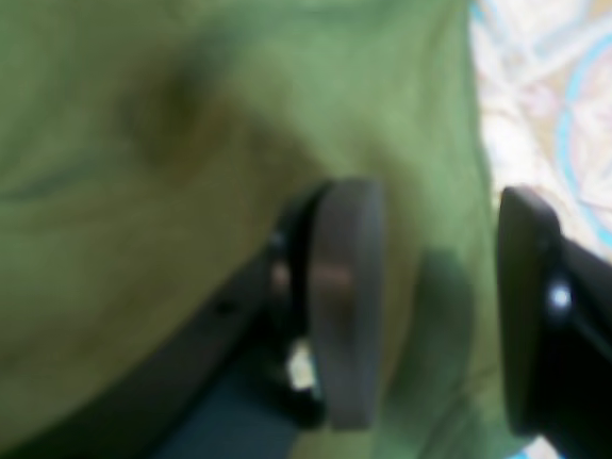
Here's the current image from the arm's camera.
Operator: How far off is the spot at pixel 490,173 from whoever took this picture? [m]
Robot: Close to 0.185 m.
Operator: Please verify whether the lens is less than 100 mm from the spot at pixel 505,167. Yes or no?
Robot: No
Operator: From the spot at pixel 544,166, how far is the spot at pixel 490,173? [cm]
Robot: The distance is about 2.0 cm.
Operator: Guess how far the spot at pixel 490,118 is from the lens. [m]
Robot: Close to 0.190 m.
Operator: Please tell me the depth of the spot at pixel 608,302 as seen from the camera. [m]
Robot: I'd estimate 0.075 m.
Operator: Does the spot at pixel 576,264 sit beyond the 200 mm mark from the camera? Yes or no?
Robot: No
